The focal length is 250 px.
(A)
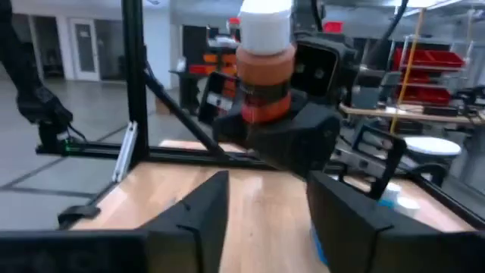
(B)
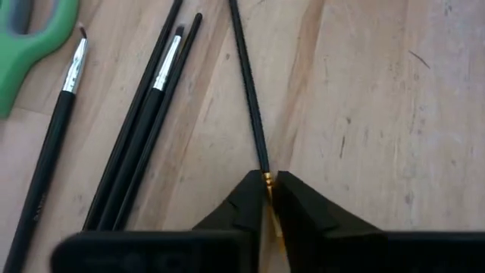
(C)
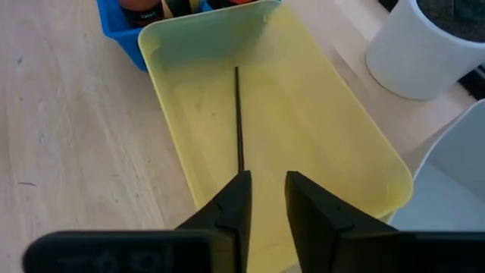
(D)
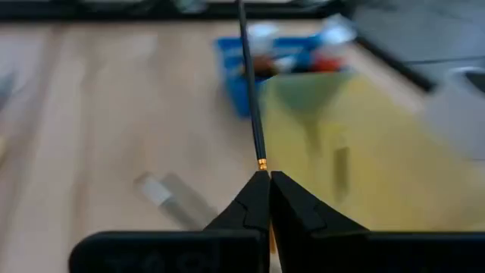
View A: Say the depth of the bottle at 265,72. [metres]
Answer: 0.16
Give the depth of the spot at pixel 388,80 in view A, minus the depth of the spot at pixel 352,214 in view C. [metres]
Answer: 2.73
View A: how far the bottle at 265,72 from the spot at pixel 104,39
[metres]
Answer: 5.53
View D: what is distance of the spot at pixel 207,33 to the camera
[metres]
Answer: 0.47
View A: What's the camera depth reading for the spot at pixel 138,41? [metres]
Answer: 0.56
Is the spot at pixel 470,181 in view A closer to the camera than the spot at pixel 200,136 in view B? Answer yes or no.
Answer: no
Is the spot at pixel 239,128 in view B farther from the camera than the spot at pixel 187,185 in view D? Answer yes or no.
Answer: no
